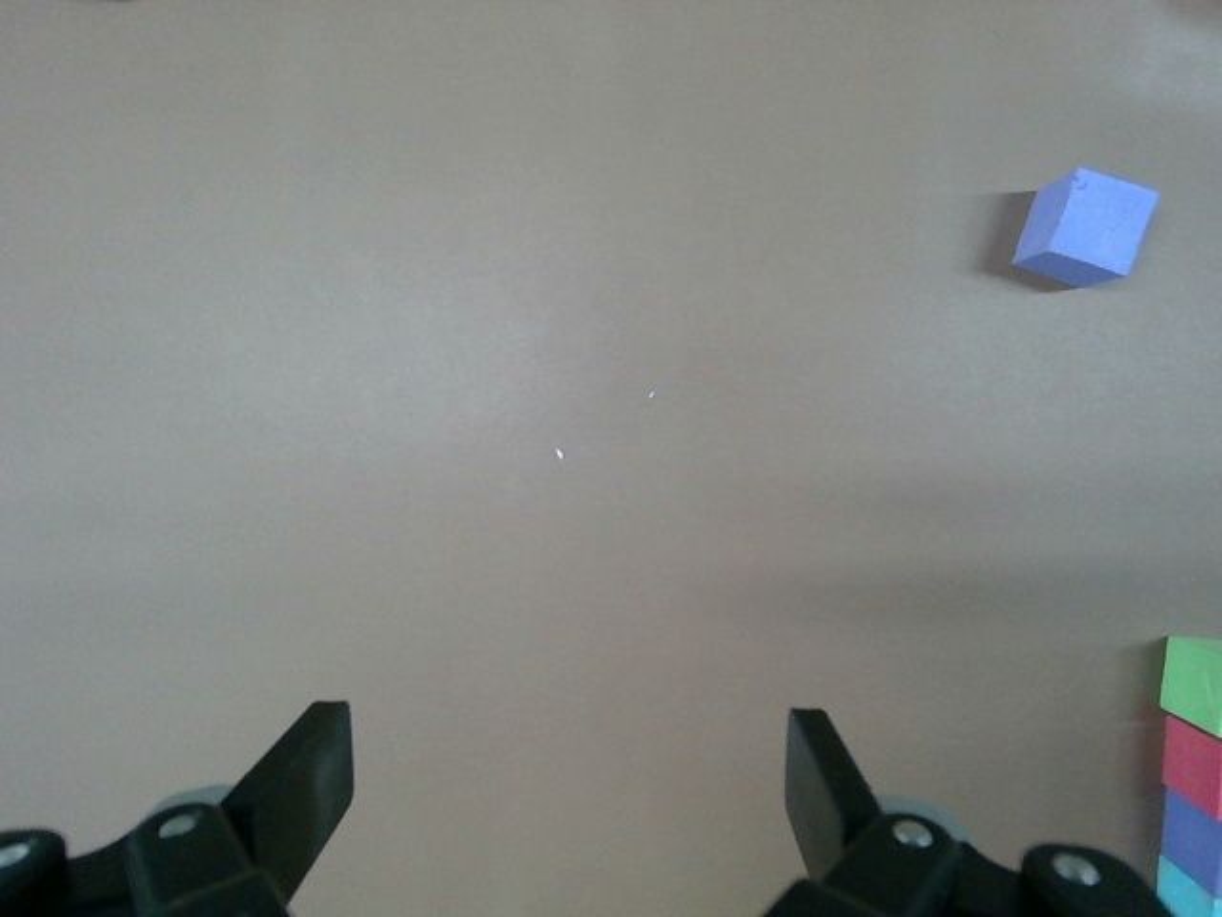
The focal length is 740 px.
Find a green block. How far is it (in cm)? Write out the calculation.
Location: (1194, 677)
Edge pixels: (1190, 637), (1190, 723)
Size in pixels = 723 − 637 = 86 px
True size ≈ 6.6 cm
Distance = focal length × true size / size in pixels = 740 × 6.6 / 86 = 56.8 cm
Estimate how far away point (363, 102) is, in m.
0.60
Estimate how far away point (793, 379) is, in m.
0.60
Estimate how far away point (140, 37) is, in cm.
60.2
